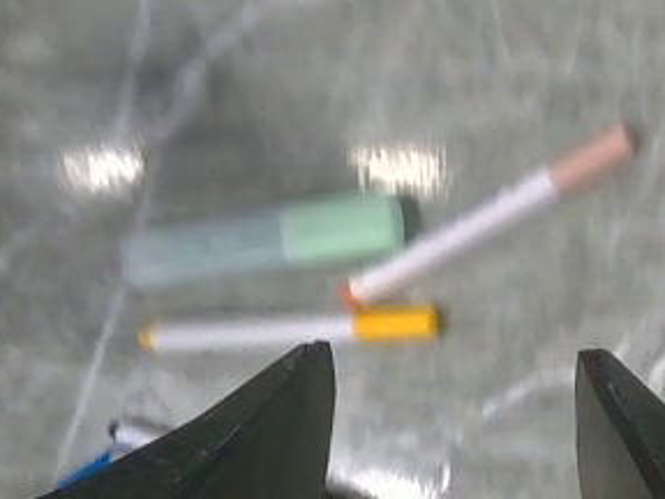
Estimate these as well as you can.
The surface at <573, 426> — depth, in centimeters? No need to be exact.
The surface at <573, 426> sits about 33 centimetres away.
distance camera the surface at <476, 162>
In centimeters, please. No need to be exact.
Roughly 34 centimetres from the viewpoint.
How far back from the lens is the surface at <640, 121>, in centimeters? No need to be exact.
It's about 32 centimetres away.
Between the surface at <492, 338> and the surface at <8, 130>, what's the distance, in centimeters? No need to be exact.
About 23 centimetres.
